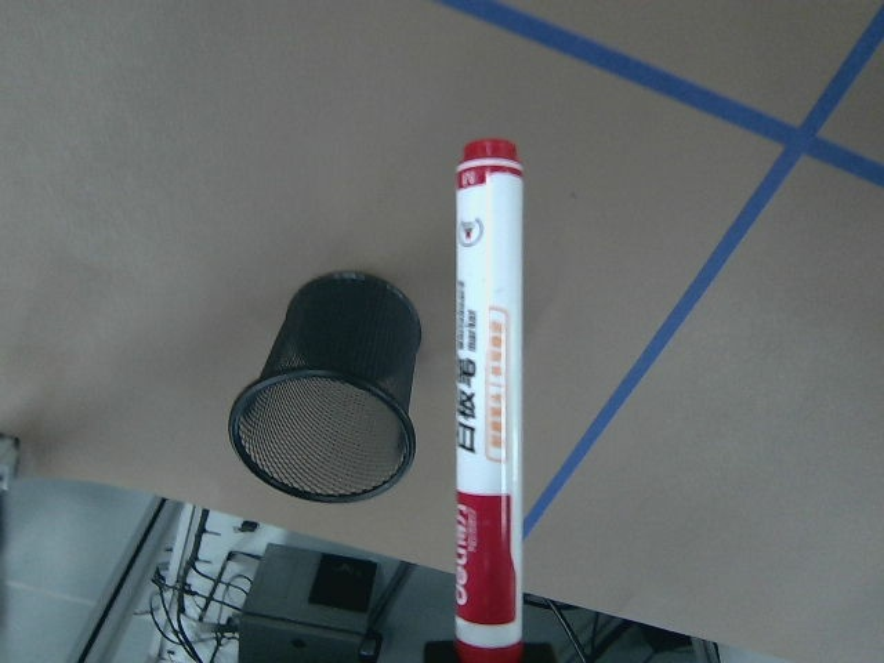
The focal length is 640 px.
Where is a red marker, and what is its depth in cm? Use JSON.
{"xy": [489, 171], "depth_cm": 12.8}
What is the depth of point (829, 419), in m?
0.42
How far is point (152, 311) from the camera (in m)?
0.40
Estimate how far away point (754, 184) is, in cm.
33.3
